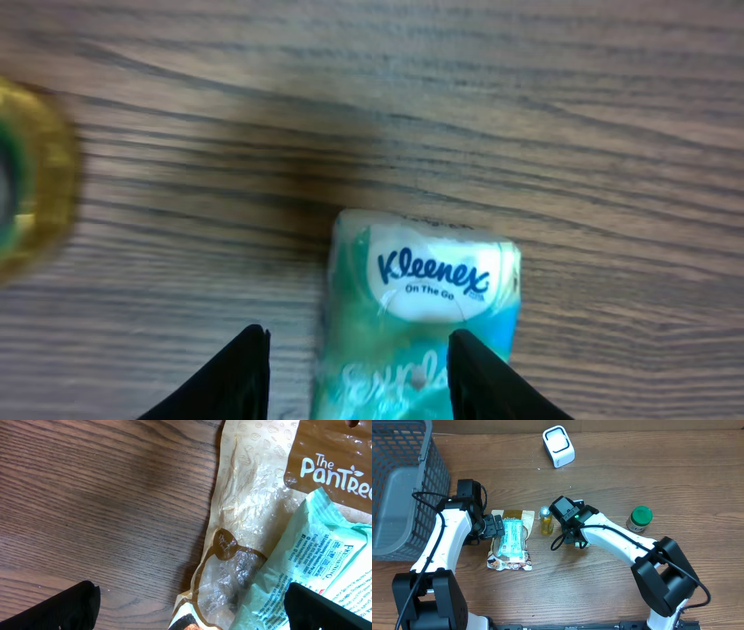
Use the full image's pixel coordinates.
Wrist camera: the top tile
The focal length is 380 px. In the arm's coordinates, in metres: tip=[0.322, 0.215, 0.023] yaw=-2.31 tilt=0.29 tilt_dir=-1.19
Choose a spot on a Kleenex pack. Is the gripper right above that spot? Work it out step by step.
Kleenex pack: at (424, 280)
Spot straight below the gripper: (364, 332)
Gap right in the image ≈ 0.017 m
Gap up in the image ≈ 0.014 m
Image right, in the arm's axes = (cos(yaw), sin(yaw)) = (cos(-2.31), sin(-2.31)) = (-0.674, -0.739)
Image up, in the arm's axes = (-sin(yaw), cos(yaw)) = (0.739, -0.674)
Move = gap right × image right + gap up × image up = 0.017 × (-0.674, -0.739) + 0.014 × (0.739, -0.674) = (-0.001, -0.022) m
Target = tip + move = (0.322, 0.215) + (-0.001, -0.022) = (0.321, 0.193) m
Distance to move = √((-0.001)² + (-0.022)²) = 0.022 m
Lined up (within 0.02 m)? 0.022 ≥ 0.02, so no
